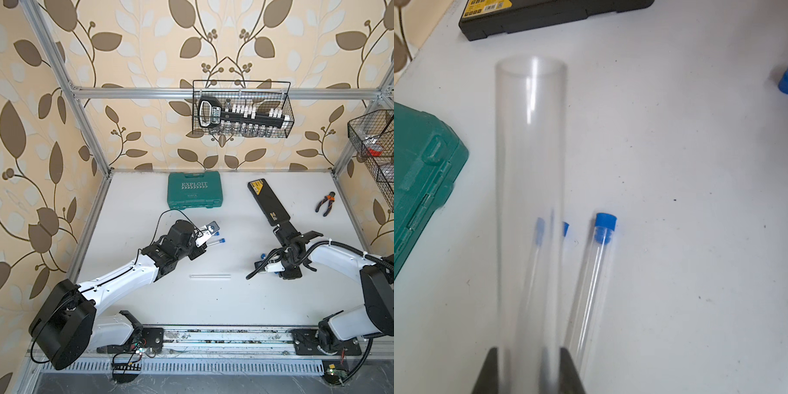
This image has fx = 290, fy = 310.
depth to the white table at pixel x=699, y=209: 22.8 cm
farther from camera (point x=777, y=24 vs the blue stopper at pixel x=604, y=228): point x=777, y=24
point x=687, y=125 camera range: 25.5 cm
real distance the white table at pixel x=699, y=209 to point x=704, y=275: 4.3 cm
